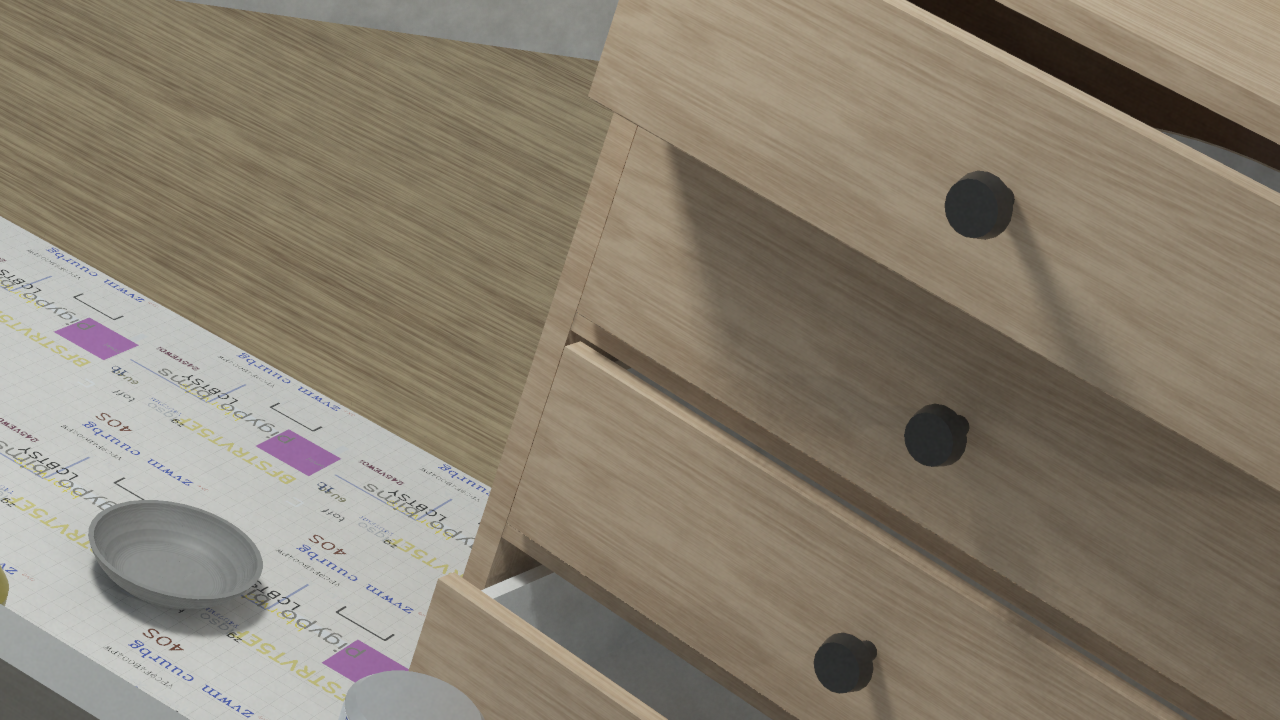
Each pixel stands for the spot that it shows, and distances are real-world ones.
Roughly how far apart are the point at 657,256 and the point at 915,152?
185mm

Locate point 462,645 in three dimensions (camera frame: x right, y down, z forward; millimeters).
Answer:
(-86, 139, 1319)

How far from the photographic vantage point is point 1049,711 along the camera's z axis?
1.19m

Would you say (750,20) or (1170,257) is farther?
(750,20)

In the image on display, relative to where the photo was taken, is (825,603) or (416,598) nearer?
(825,603)

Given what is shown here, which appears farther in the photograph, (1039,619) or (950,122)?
(1039,619)

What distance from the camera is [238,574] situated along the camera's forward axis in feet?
4.82

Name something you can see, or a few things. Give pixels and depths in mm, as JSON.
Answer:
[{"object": "bowl", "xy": [174, 554], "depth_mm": 1482}]

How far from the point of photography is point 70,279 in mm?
1738

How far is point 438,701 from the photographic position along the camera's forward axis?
121.9 cm

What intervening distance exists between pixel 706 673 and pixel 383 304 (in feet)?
6.92

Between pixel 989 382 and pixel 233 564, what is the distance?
49.1 cm

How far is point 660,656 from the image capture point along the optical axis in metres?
1.52

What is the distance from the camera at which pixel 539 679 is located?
129.5 centimetres

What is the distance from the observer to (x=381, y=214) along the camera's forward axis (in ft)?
11.87

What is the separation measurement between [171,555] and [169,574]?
19mm

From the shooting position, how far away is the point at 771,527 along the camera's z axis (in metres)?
1.26

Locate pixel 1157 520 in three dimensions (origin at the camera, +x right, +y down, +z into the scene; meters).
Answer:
(0.218, 0.068, 1.143)
